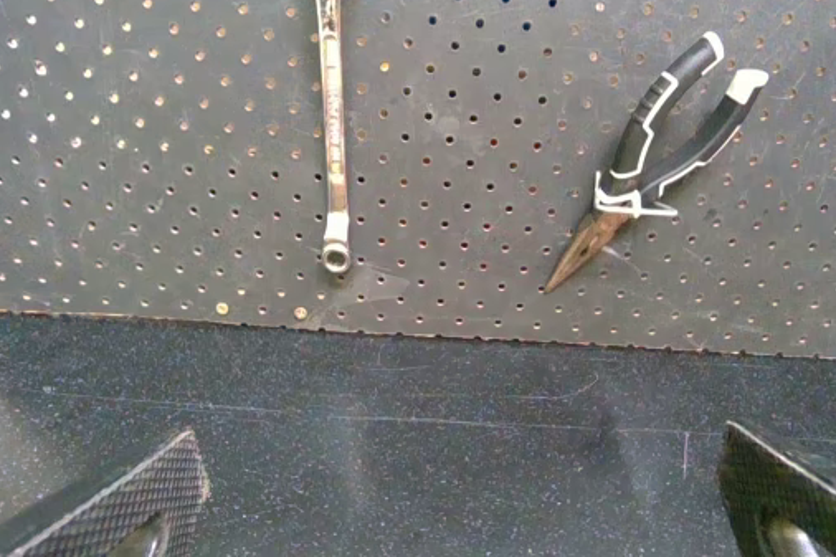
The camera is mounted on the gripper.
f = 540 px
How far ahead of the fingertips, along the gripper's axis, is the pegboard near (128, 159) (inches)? 9.0 in
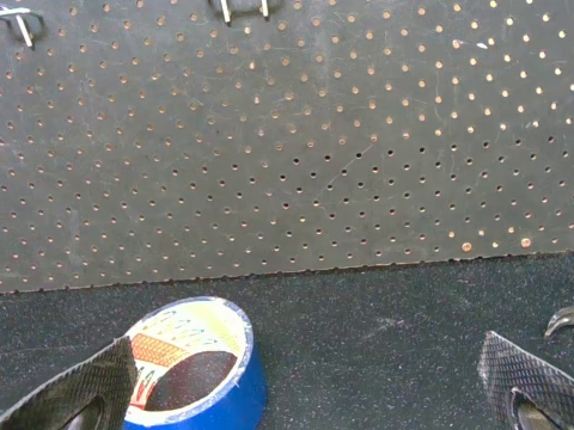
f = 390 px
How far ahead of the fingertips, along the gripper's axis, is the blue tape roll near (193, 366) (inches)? 4.8 in
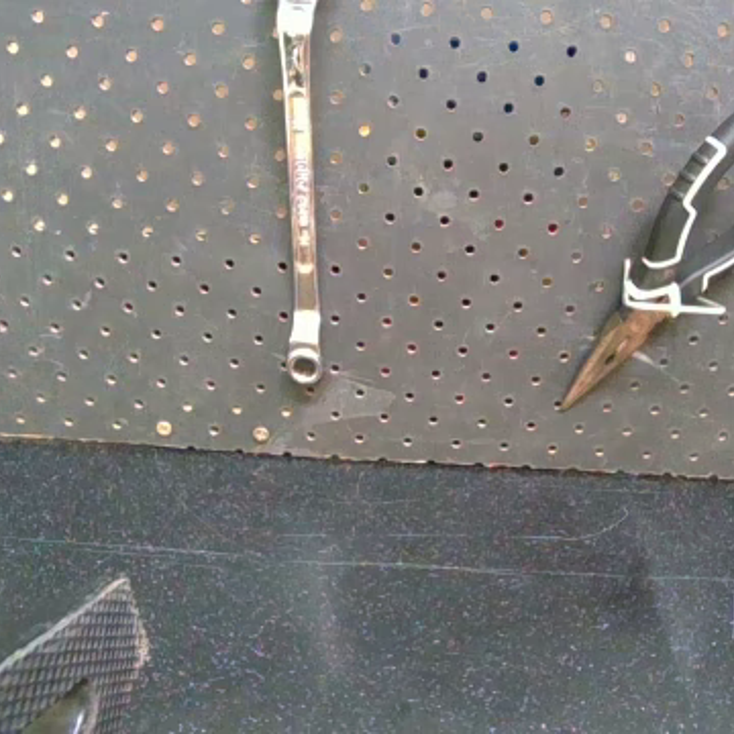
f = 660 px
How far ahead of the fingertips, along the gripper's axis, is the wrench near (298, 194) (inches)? 9.1 in
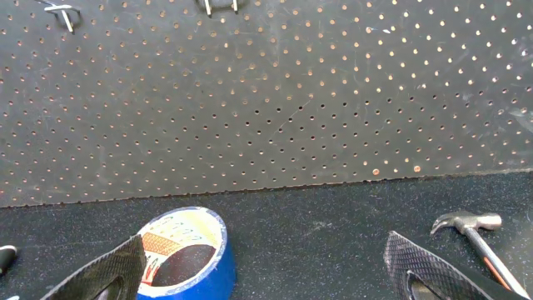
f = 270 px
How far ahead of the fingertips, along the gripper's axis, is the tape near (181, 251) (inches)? 5.0 in
